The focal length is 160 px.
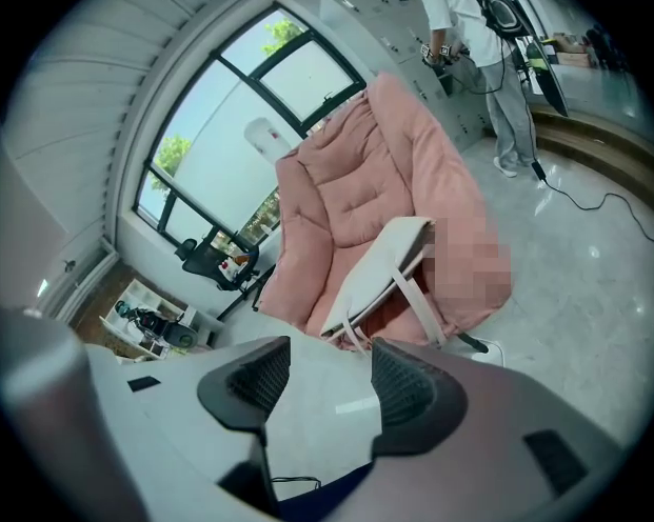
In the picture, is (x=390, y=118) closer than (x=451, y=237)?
No

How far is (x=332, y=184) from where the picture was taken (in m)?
0.626

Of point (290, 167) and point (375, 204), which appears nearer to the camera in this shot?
point (375, 204)

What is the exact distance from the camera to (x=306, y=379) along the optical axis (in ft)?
2.985

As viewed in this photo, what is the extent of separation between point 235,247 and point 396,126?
8.130 ft

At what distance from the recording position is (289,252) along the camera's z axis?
1.889ft

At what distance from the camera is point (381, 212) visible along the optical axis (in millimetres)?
531

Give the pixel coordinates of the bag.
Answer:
(381, 266)

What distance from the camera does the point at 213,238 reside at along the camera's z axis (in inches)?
82.29

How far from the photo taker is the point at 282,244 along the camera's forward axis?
61.5 centimetres

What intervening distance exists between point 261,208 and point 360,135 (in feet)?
6.244

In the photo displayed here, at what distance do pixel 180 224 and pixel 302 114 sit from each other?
2312mm

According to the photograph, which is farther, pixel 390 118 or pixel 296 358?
pixel 296 358

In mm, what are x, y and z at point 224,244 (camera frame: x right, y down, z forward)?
(-1569, -250, 2194)

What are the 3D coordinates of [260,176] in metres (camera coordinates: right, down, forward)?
(-0.840, -1.073, 1.787)

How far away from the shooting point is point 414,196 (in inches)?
14.09

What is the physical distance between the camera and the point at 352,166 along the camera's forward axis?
0.558 metres

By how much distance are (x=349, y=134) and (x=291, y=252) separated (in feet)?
1.583
